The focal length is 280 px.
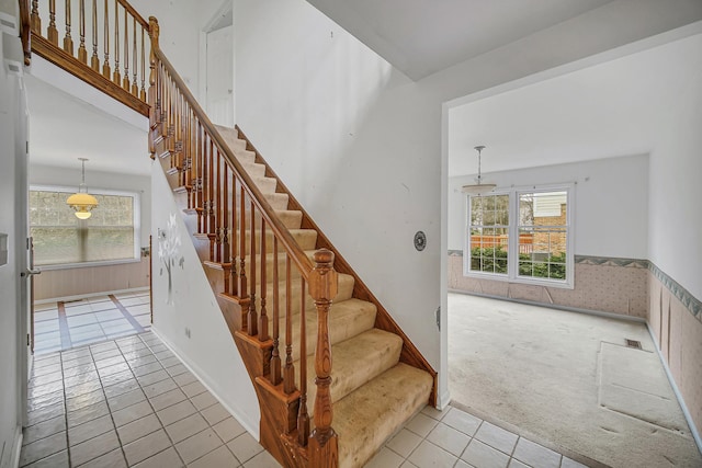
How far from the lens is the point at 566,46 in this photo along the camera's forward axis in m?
1.42

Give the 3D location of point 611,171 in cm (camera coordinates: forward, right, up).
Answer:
(443, 409, 98)

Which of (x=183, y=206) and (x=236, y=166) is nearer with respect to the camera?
(x=236, y=166)

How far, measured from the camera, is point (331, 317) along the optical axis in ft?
6.82

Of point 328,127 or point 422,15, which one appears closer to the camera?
point 422,15

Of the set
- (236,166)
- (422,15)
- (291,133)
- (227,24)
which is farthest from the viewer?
(227,24)

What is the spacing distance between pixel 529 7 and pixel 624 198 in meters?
4.56

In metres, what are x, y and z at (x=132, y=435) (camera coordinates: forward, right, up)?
(1.73, -1.35, -1.24)

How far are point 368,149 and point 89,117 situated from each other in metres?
3.39

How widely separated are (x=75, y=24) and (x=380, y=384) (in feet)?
19.0

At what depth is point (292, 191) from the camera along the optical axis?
10.5ft

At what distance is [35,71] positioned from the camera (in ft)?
8.01

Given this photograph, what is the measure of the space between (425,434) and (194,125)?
2.78 meters

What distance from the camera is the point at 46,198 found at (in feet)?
17.2

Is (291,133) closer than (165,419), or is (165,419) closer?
(165,419)

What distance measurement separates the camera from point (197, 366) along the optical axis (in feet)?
7.93

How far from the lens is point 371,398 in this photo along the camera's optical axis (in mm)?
1739

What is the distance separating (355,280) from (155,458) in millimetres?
1716

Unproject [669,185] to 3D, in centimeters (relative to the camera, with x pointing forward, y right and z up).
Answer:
(284, 321, 49)

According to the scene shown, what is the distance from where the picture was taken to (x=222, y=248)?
197 centimetres

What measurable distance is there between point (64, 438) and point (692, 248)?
14.4 ft

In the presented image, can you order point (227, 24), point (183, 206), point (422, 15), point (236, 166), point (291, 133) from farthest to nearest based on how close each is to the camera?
point (227, 24) > point (291, 133) > point (183, 206) > point (236, 166) > point (422, 15)

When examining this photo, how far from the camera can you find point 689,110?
2195 mm
